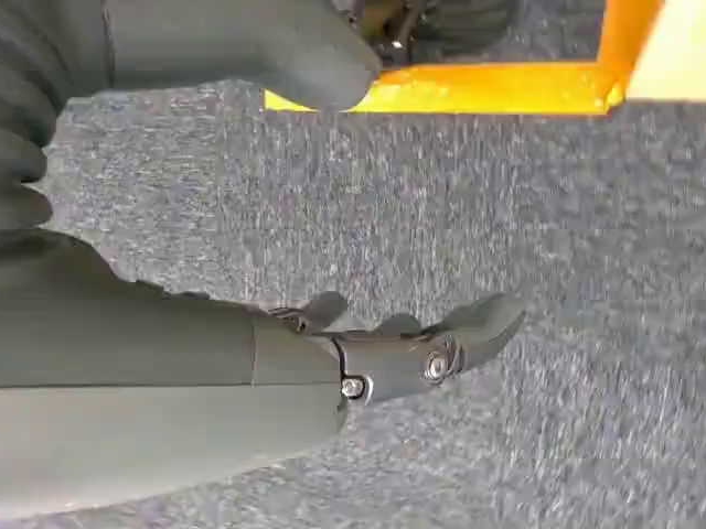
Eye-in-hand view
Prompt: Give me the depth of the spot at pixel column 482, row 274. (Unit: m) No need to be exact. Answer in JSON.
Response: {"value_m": 0.62}

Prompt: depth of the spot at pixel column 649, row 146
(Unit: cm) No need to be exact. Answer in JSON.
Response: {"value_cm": 51}

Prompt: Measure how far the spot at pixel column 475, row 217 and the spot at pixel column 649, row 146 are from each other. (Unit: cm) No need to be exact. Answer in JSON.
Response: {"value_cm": 21}

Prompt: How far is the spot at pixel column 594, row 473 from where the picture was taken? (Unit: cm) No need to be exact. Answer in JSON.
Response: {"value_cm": 61}

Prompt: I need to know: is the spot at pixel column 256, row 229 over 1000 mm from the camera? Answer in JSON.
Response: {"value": false}

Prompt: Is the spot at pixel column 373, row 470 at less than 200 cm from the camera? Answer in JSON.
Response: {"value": true}

